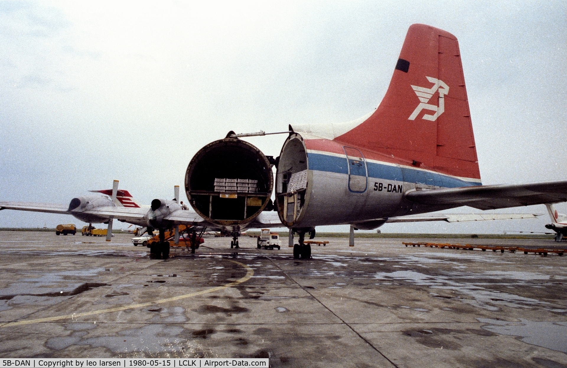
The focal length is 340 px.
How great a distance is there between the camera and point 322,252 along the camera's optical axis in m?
23.1

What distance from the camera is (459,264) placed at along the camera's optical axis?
15000mm

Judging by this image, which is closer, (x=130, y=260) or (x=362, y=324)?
(x=362, y=324)

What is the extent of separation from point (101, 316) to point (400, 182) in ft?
29.3

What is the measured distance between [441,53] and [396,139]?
12.8 feet

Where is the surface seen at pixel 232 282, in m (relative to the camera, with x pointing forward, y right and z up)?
(8.61, -1.32, -2.52)

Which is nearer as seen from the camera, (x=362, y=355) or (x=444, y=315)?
(x=362, y=355)

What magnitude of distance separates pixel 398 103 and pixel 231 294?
8.70 m

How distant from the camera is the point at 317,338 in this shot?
407 centimetres

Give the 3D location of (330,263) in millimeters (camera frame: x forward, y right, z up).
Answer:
(14492, 2050, -3423)

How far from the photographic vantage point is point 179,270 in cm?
1097

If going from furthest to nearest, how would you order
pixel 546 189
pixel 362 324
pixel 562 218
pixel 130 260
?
pixel 562 218 → pixel 130 260 → pixel 546 189 → pixel 362 324

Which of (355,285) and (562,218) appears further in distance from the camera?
(562,218)

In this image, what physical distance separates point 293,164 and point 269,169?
3.29 ft

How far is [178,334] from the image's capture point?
13.5 ft

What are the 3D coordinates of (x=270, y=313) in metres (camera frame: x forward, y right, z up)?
(5.32, -0.21, -2.05)

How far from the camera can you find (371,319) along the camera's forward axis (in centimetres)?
500

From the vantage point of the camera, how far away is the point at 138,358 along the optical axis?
331 centimetres

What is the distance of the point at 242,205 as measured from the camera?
1390 centimetres

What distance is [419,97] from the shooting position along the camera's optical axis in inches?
470

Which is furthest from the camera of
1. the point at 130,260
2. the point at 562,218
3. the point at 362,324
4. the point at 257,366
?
the point at 562,218

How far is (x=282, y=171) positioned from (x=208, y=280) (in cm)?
456

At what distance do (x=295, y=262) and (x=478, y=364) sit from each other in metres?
11.8
